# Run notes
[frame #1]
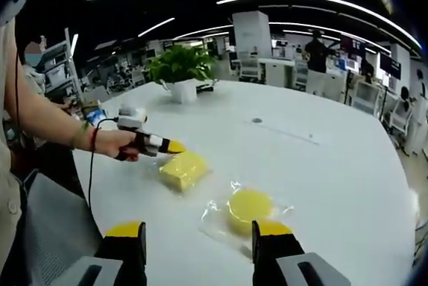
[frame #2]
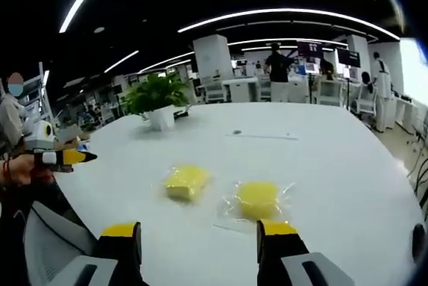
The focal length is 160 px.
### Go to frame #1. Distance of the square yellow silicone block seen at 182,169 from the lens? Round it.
The square yellow silicone block seen at 182,169 sits about 34 centimeters away.

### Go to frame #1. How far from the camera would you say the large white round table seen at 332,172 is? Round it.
Maybe 29 centimeters.

